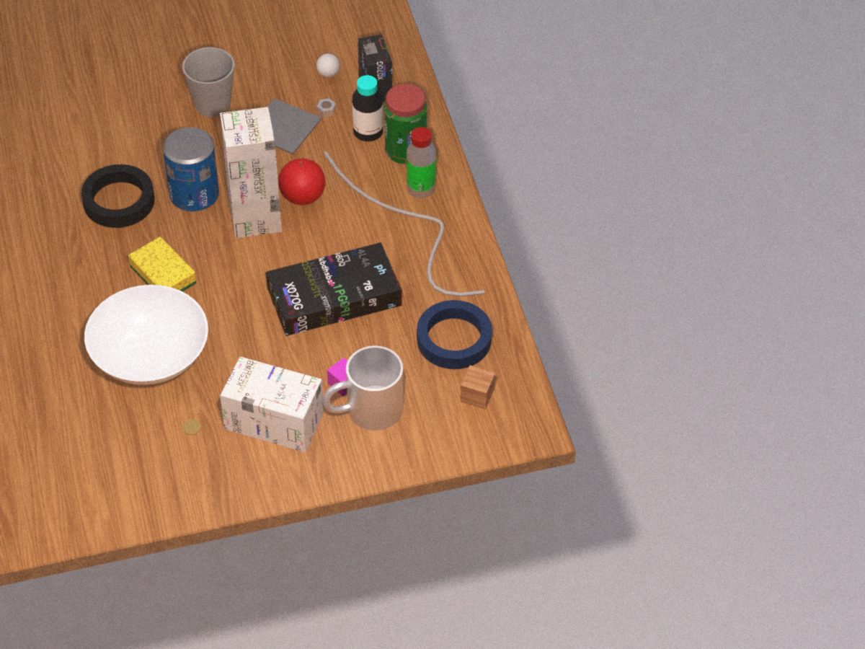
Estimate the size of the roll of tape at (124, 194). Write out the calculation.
True size ≈ 10.3 cm
Edges: (83, 201), (153, 190)
Apparent size = sqrt((153 - 83)^2 + (201 - 190)^2) = 71 px
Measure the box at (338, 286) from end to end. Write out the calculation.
True size ≈ 17.7 cm
Edges: (273, 304), (393, 272)
Apparent size = sqrt((393 - 273)^2 + (304 - 272)^2) = 124 px
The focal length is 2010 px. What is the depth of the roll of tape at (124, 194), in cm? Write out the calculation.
Depth = focal length * true size / apparent size = 2010 * 10.3 / 71 = 291.6 cm
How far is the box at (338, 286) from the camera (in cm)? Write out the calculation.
Depth = focal length * true size / apparent size = 2010 * 17.7 / 124 = 286.9 cm
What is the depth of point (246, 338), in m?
2.822
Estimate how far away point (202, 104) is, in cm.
306.9
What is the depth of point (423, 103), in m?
2.953
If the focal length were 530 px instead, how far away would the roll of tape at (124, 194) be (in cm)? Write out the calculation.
Depth = focal length * true size / apparent size = 530 * 10.3 / 71 = 76.9 cm
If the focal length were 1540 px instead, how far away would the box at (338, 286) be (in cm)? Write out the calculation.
Depth = focal length * true size / apparent size = 1540 * 17.7 / 124 = 219.8 cm
